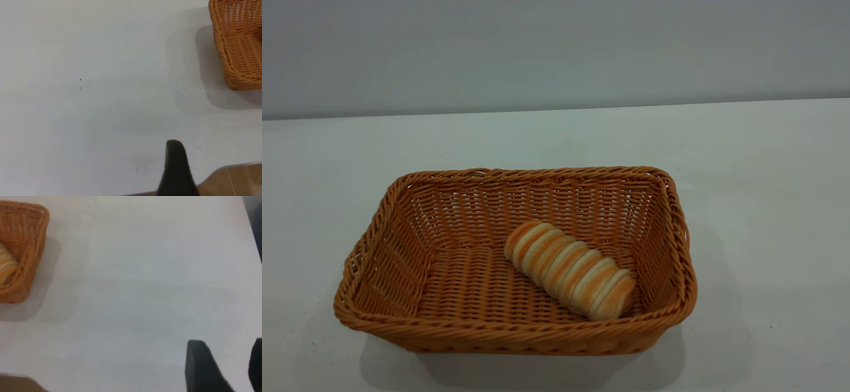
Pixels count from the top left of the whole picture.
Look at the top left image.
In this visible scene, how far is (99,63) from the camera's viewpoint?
514mm

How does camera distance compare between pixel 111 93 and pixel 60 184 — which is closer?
pixel 60 184

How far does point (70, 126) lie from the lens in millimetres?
454

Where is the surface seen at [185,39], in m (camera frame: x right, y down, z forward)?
(0.109, -0.131, 0.535)

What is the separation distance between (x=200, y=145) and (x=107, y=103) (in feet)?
0.599

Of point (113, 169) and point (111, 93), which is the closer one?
point (113, 169)

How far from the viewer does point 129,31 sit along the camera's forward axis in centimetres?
54.9

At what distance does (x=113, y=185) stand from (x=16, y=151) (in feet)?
0.589

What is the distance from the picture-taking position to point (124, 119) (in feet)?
1.493

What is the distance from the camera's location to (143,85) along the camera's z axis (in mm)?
487

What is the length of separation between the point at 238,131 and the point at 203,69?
138 millimetres

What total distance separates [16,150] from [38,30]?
271 mm

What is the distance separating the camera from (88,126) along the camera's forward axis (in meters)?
0.452

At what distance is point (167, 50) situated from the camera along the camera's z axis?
1.719ft

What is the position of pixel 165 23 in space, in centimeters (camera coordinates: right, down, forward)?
(7.0, -17.2, 55.7)

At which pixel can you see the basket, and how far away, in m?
[241,49], 0.502 m

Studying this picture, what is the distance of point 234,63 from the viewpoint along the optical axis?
0.488 metres

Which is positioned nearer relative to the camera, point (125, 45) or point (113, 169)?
point (113, 169)
